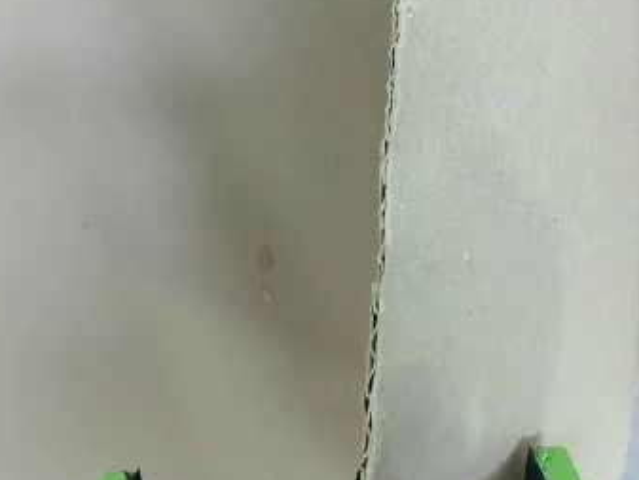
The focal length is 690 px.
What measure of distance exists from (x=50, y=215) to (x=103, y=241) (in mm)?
24

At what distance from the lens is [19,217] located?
0.256 metres

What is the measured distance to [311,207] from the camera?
0.276 metres

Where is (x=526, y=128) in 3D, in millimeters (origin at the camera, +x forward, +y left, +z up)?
(125, -39, 21)

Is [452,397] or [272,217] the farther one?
[272,217]

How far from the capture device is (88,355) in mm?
264

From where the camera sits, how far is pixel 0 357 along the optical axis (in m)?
0.258

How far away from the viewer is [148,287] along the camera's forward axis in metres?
0.267

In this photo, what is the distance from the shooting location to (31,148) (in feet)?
0.838

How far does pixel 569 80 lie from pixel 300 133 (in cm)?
15.0

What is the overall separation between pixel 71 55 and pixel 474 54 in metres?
0.194

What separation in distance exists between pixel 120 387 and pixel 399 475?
0.186 m

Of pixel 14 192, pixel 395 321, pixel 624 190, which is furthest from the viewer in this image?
pixel 14 192

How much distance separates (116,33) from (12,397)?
0.155 meters

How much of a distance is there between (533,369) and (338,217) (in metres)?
0.153

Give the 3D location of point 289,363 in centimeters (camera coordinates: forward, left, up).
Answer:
(27.9, 1.2, -5.0)

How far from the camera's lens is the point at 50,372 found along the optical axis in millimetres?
262

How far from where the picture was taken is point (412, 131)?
10.4 centimetres

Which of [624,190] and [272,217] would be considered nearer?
[624,190]

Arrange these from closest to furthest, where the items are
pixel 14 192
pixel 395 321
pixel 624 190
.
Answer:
pixel 395 321
pixel 624 190
pixel 14 192

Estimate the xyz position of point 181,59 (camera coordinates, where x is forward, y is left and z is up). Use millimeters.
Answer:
(263, 54, 72)

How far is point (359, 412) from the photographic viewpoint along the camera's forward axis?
0.285 metres

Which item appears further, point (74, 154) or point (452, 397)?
point (74, 154)
